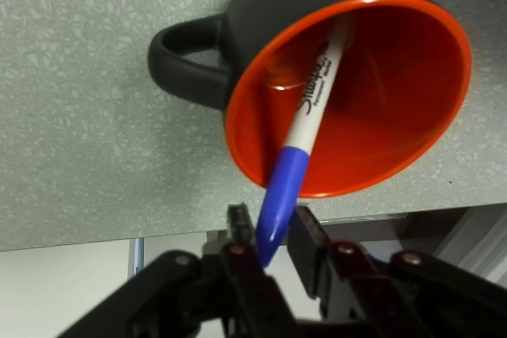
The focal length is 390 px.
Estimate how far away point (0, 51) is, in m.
0.205
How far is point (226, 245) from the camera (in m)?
0.130
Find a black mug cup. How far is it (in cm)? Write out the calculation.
Location: (404, 71)
Edge pixels: (175, 95), (464, 95)
Size in the image = 464 - 175 = 289 px
Physical size: about 10.6 cm
Depth = focal length * physical size / size in the image = 390 * 10.6 / 289 = 14.3 cm
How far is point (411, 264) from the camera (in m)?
0.117
